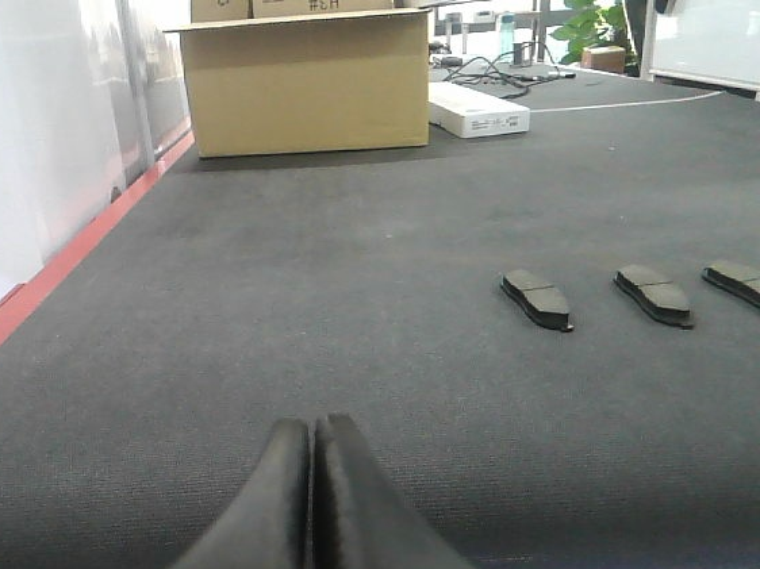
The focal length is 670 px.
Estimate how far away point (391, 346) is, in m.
0.547
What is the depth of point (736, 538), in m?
0.385
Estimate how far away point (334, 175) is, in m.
1.132
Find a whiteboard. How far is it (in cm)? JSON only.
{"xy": [707, 39], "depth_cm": 173.5}
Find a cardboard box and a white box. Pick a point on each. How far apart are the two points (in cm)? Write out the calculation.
Cardboard box: pixel (331, 81), depth ≈ 125.6 cm
White box: pixel (464, 111), depth ≈ 137.8 cm
Difference in the image plane ≈ 27.7 cm
Depth difference = 137.8 − 125.6 = 12.2 cm
Straight-line distance = √(difference in the image plane² + depth difference²) = √(27.7² + 12.2²) = 30.3 cm
